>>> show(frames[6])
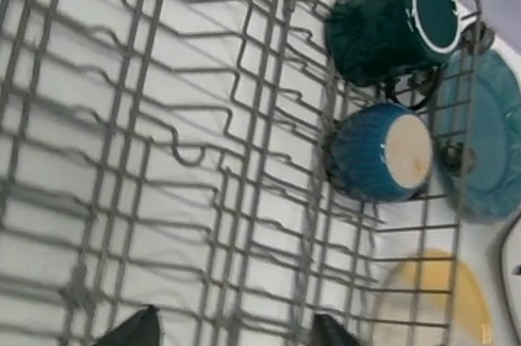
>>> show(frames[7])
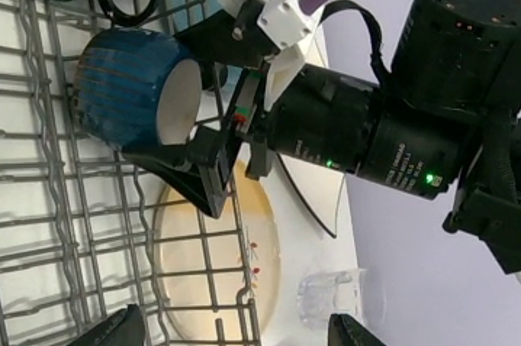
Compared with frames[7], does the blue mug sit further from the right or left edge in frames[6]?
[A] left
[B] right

[A] left

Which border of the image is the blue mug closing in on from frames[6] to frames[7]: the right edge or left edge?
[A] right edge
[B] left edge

[B] left edge

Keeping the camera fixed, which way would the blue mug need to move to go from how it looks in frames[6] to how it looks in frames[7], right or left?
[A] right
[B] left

[B] left

